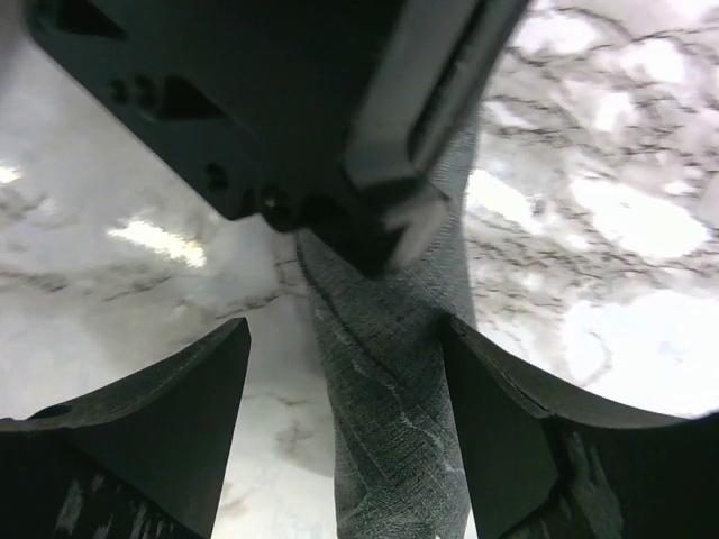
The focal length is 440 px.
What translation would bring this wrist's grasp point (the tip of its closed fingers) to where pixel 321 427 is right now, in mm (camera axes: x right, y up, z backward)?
(-12, -48, -42)

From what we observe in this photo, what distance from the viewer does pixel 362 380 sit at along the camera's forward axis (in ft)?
0.483

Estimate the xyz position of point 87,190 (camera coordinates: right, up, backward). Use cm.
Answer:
(-9.5, 2.8, -15.0)

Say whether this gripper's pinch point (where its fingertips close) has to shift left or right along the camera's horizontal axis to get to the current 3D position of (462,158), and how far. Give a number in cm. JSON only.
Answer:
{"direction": "right", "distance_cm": 4.2}

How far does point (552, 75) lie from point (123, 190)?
0.161 m

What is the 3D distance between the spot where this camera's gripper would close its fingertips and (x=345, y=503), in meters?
0.063

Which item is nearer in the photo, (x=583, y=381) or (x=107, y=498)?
(x=107, y=498)

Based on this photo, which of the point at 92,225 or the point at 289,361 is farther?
the point at 289,361

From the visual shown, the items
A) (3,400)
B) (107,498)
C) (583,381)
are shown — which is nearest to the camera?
(107,498)

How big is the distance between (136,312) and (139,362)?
0.021 m

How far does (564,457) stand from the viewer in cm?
6.0

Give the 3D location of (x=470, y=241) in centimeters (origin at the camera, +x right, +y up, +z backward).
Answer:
(4.3, 1.2, -17.8)

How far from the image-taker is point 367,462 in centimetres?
14.9

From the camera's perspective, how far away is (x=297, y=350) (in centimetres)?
17.9

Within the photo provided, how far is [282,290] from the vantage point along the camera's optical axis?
171 millimetres

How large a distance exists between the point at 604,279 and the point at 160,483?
18.5cm

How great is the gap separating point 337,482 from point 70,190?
139mm

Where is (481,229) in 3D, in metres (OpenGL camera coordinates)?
(0.048, 0.017, -0.177)

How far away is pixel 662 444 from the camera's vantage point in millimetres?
44

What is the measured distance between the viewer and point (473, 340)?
0.394 ft

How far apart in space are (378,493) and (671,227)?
0.166 meters

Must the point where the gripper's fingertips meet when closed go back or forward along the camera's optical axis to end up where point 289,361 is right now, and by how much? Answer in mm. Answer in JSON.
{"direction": "forward", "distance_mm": 31}

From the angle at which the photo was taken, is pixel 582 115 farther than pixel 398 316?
Yes

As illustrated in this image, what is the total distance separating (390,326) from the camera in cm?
14.6

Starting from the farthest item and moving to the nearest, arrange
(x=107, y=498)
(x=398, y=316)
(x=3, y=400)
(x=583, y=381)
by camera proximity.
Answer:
(x=583, y=381)
(x=3, y=400)
(x=398, y=316)
(x=107, y=498)

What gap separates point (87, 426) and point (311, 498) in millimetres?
160

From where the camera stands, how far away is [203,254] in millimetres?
162
